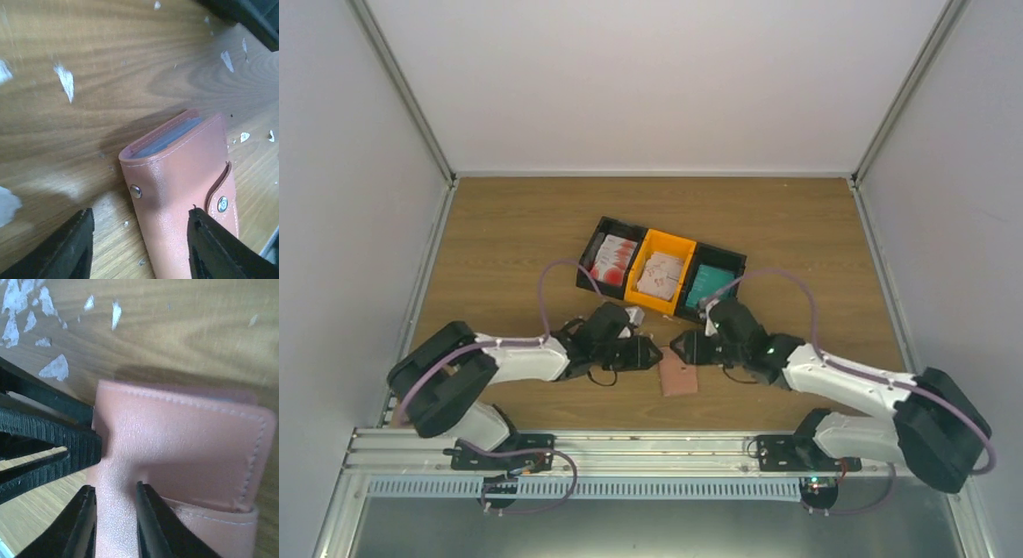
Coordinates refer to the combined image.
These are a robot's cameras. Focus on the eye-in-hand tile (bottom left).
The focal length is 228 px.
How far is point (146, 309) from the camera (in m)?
0.12
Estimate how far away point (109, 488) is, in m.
0.11
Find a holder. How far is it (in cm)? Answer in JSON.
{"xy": [190, 447], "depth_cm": 8.4}
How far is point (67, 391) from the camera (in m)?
0.16
